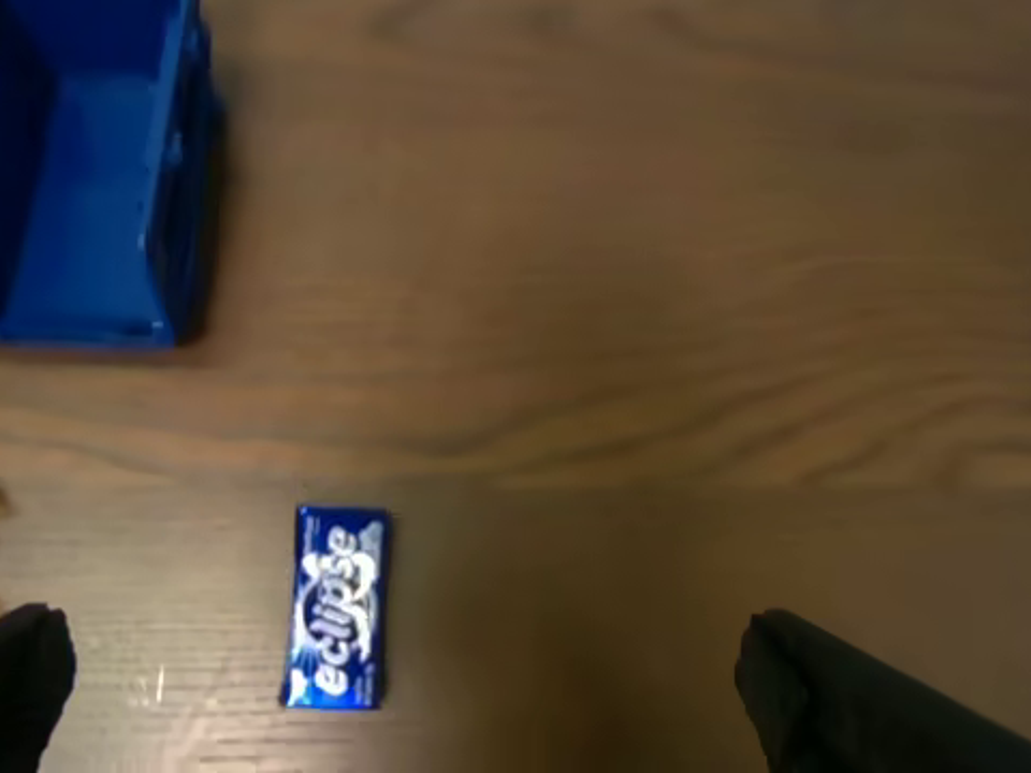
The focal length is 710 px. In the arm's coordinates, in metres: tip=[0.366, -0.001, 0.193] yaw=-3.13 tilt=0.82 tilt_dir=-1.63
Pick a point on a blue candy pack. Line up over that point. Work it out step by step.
Blue candy pack: at (334, 666)
Going straight down, the gripper lands at: (384, 618)
Offset right in the image ~ -0.019 m
Offset up in the image ~ -0.018 m
Image right, in the arm's axes = (cos(yaw), sin(yaw)) = (cos(-3.13), sin(-3.13)) = (-1.000, -0.012)
Image up, in the arm's axes = (-sin(yaw), cos(yaw)) = (0.012, -1.000)
Move = offset right * image right + offset up * image up = -0.019 * (-1.000, -0.012) + (-0.018) * (0.012, -1.000) = (0.019, 0.018) m
Goal = tip + move = (0.366, -0.001) + (0.019, 0.018) = (0.385, 0.017) m
Distance to move = sqrt(0.019**2 + 0.018**2) = 0.026 m
Lined up before the move (within 0.02 m)? 0.026 >= 0.02, so no
